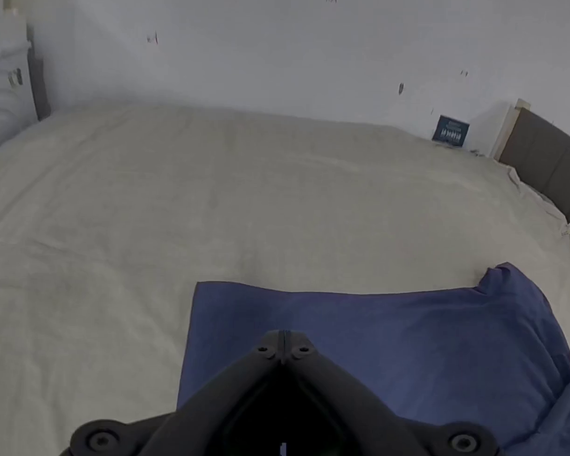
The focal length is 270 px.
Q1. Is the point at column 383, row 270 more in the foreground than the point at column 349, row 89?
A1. Yes

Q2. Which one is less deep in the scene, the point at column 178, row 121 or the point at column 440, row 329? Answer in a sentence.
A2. Pretty sure it's the point at column 440, row 329.

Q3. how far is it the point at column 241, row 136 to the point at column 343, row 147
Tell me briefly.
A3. ~11.3 inches

